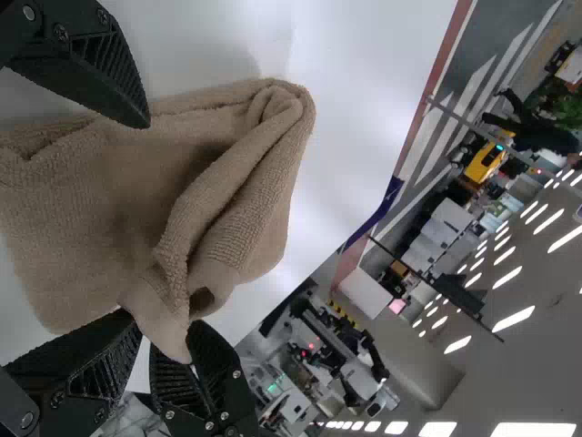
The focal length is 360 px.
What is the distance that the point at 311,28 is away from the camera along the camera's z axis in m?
0.273

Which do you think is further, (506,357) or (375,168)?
(506,357)

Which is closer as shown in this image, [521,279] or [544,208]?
[521,279]

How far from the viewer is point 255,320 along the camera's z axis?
2.403ft

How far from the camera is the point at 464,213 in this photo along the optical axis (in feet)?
26.019

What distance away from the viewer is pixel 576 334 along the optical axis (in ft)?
13.796

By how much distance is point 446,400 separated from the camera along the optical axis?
229.13 inches

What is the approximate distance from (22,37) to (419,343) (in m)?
7.306

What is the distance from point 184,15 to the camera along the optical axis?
0.630 feet

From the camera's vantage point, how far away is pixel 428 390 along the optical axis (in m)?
5.889

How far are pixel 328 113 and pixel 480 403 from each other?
579.2 cm

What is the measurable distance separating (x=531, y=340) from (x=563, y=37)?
521.9cm

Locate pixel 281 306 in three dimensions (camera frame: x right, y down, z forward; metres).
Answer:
(-0.081, 0.819, 3.209)

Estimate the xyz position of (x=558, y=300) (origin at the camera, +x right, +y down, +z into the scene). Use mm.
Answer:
(3820, 1222, 5029)

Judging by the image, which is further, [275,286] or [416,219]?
[416,219]

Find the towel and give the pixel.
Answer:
[100,200]

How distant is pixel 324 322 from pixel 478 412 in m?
3.076

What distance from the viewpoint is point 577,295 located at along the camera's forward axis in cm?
473.7
